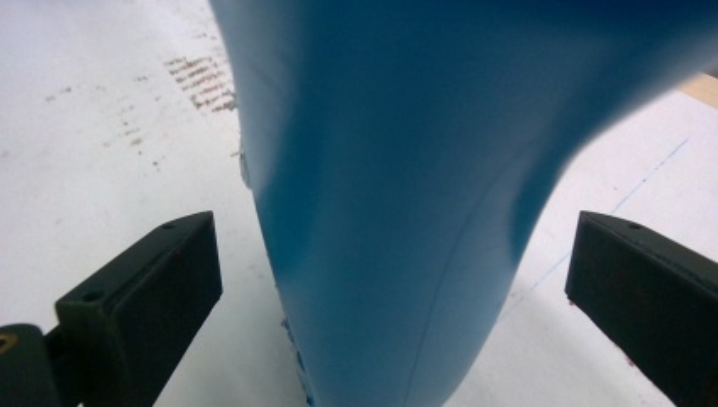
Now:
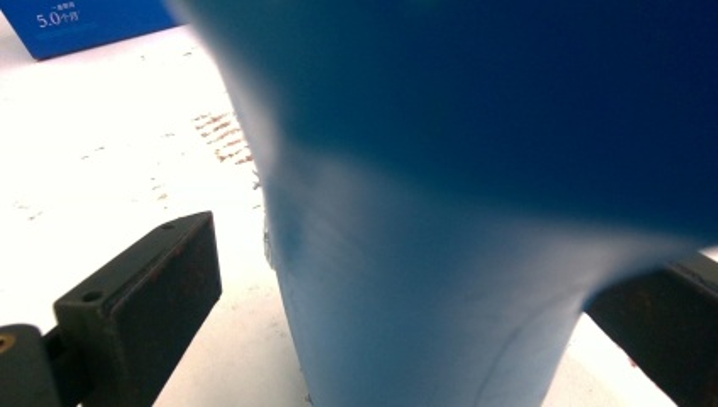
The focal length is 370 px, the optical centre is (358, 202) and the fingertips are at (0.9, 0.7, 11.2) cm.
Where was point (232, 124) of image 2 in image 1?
[209, 70]
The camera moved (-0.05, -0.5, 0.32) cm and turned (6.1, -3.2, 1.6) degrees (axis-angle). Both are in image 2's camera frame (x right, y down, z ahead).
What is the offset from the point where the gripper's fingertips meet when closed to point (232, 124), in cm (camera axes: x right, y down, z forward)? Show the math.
In image 1: (209, 70)
Lens distortion: small
With the camera's turn undone = (209, 70) rotated by (-6.1, 3.2, -1.6) degrees = (234, 119)
Parallax in y = 119 - 124 = -5 px, too small to triangulate
Depth by eye ≈ 26.4 cm
Right of the camera = (x - centre x) · depth / focal length = (232 - 358) · 26.4 / 370 = -9.0 cm
Down from the camera = (y - centre y) · depth / focal length = (124 - 202) · 26.4 / 370 = -5.6 cm
From the fingertips = (right, down, depth) - fingertips = (-9.0, -5.6, 26.4) - (0.9, 0.7, 11.2) = (-9.9, -6.3, 15.2) cm
Would the fingertips close on that exact spot? no
